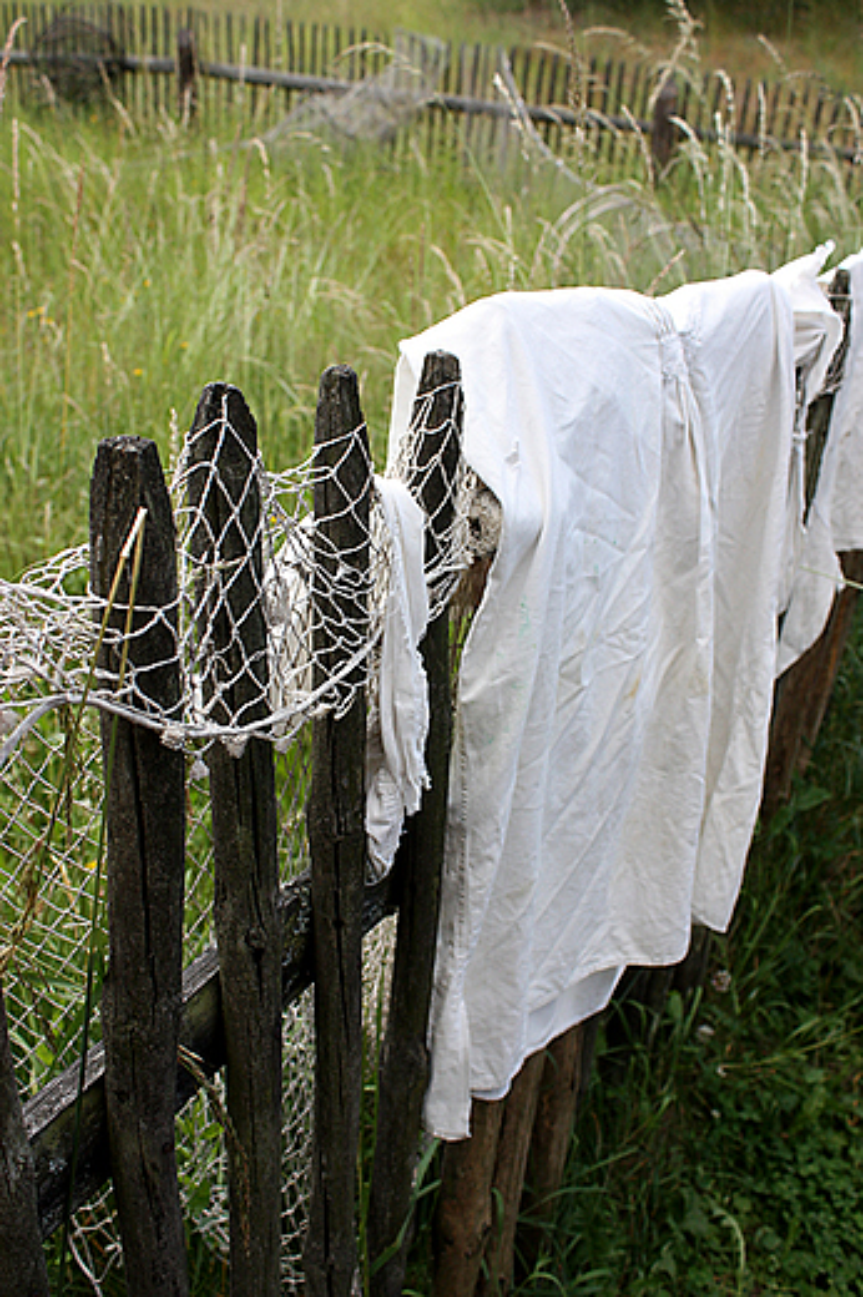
What gripper opening do I need for the wooden plank seen at (190, 1036)? Use millimetres. Format: JSON
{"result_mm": 63}
As seen in the photo, which lies farther from the camera: the wooden plank seen at (190, 1036) or the vertical wooden stake seen at (554, 1131)? Format: JSON
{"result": "vertical wooden stake"}
